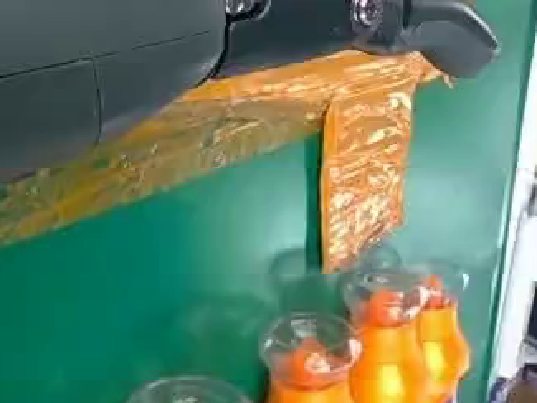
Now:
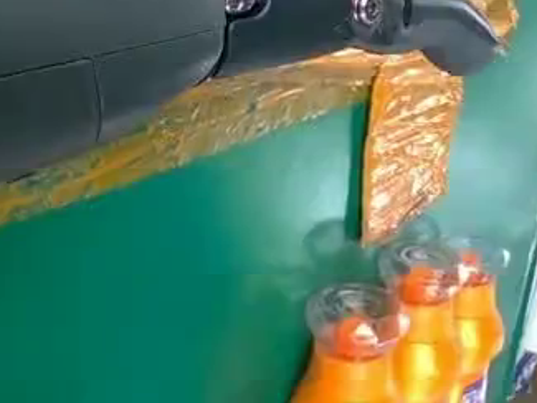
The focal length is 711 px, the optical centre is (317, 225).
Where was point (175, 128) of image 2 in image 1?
[137, 161]
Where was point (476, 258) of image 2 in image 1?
[437, 281]
